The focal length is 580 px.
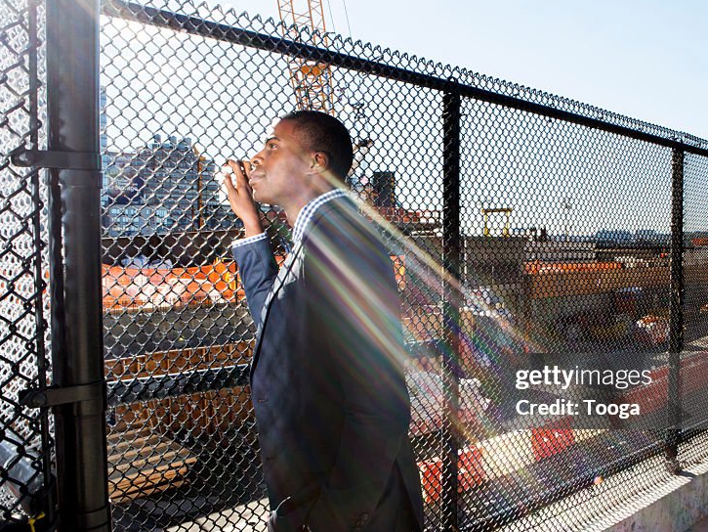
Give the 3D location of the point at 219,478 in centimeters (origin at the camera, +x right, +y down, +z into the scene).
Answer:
(-49, 78, 217)

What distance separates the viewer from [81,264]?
156cm

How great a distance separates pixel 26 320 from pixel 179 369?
524mm

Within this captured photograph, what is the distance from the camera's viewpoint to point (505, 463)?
332cm

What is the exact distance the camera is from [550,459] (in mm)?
3671

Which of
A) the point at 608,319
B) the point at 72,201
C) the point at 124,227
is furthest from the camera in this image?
the point at 608,319

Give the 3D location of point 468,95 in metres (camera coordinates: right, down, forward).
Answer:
(0.59, -0.87, 2.95)

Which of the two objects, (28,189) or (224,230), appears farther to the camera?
(224,230)

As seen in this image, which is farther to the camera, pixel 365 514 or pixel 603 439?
pixel 603 439

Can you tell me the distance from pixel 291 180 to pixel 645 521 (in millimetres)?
3624

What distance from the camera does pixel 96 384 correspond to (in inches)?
61.9

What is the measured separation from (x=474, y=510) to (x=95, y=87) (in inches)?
104

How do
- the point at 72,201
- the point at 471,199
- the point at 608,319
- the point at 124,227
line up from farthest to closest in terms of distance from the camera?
1. the point at 608,319
2. the point at 471,199
3. the point at 124,227
4. the point at 72,201

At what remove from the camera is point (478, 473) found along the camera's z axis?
10.2 ft

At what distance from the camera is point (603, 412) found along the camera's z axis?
14.1 ft

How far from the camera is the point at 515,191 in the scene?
330 cm

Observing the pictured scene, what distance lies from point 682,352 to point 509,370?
2133mm

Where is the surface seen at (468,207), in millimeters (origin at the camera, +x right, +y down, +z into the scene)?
(598, -302, 2989)

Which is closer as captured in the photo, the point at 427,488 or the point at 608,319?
the point at 427,488

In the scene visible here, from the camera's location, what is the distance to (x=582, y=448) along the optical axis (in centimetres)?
387

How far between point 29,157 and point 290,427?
994 millimetres

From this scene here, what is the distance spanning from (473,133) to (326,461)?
1.92 meters

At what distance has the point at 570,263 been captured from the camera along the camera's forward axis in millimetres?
3629
